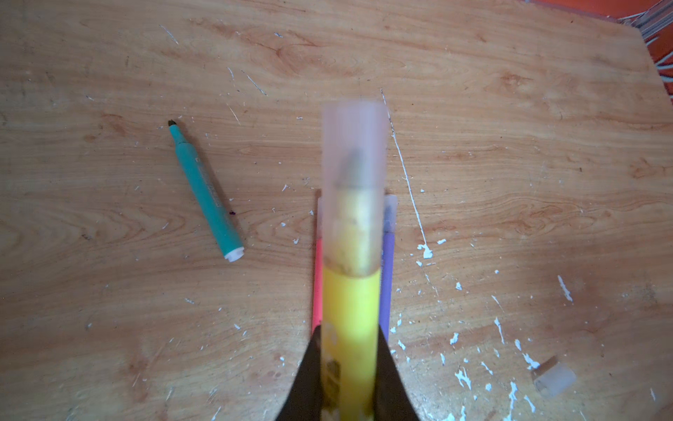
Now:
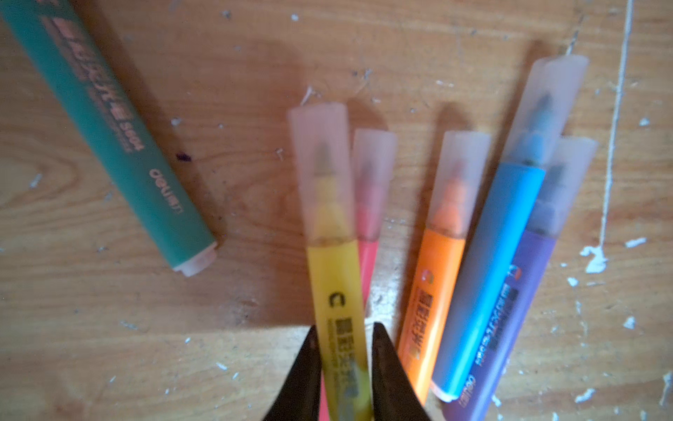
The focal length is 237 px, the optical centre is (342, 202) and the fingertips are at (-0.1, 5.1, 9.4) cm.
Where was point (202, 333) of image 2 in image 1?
[228, 303]
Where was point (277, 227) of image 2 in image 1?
[271, 242]
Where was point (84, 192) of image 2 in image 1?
[185, 230]
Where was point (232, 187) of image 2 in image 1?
[251, 224]
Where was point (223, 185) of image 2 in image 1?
[248, 223]
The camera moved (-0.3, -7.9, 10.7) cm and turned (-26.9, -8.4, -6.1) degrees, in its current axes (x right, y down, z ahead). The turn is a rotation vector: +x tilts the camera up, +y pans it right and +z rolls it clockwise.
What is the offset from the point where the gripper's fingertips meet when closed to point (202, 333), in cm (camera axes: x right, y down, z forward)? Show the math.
Match in image 1: (228, 303)
Lens distortion: small
Corrected for the turn = (228, 303) rotated by (26.9, 8.4, 6.1) degrees = (271, 175)
Disparity in y = 175 - 333 = -158 px
Pixels from centre = 175 - 202 = -27 px
Depth = (focal length × move down - pixels from centre × move ahead) / disparity = (237 × (-7.9) - (-27) × 10.7) / (-158) = (-1872.3 - (-288.9)) / (-158) = -1583.4 / (-158) = 10.0 cm
Right of the camera ≈ -5.9 cm
Down from the camera ≈ 5.2 cm
From the fingertips = (right, down, depth) - fingertips = (-5.9, 5.2, 10.0) - (-0.1, 5.1, 9.4) = (-5.8, 0.1, 0.6) cm
Between the fingers? no
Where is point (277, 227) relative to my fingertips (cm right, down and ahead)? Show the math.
Match in image 1: (271, 242)
Lens distortion: small
Corrected for the turn = (271, 242) rotated by (26.9, 8.4, 6.1) degrees = (308, 122)
Disparity in y = 122 - 227 = -105 px
Pixels from centre = 122 - 202 = -80 px
Depth = (focal length × move down - pixels from centre × move ahead) / disparity = (237 × (-7.9) - (-80) × 10.7) / (-105) = (-1872.3 - (-856)) / (-105) = -1016.3 / (-105) = 9.7 cm
Right of the camera = (x - centre x) × depth / focal length = (277 - 342) × 9.7 / 237 = -2.7 cm
Down from the camera = (y - centre y) × depth / focal length = (227 - 202) × 9.7 / 237 = 1.0 cm
From the fingertips = (right, down, depth) - fingertips = (-2.7, 1.0, 9.7) - (-0.1, 5.1, 9.4) = (-2.6, -4.1, 0.3) cm
Between the fingers? no
